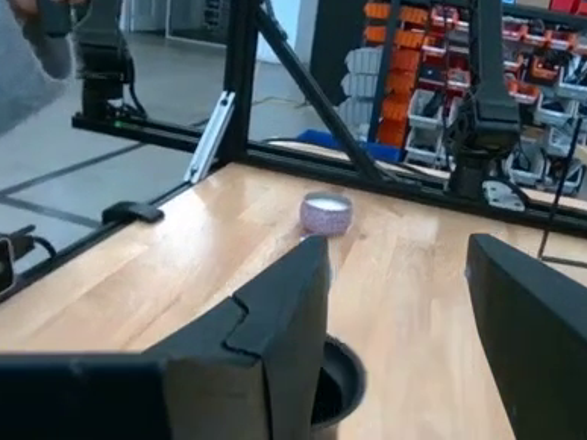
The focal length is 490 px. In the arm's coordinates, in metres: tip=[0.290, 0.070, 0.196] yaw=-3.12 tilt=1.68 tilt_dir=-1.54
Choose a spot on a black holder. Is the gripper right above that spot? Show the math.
Black holder: at (335, 383)
Going straight down, the gripper lands at: (375, 376)
Gap right in the image: about -0.009 m
Gap up in the image: about 0.002 m
Image right, in the arm's axes = (cos(yaw), sin(yaw)) = (cos(-3.12), sin(-3.12)) = (-1.000, -0.022)
Image up, in the arm's axes = (-sin(yaw), cos(yaw)) = (0.022, -1.000)
Move = gap right * image right + gap up * image up = -0.009 * (-1.000, -0.022) + 0.002 * (0.022, -1.000) = (0.009, -0.002) m
Goal = tip + move = (0.290, 0.070) + (0.009, -0.002) = (0.299, 0.068) m
Length of the move = sqrt(0.009^2 + (-0.002)^2) = 0.009 m
Lined up (within 0.02 m)? 0.009 < 0.02, so yes
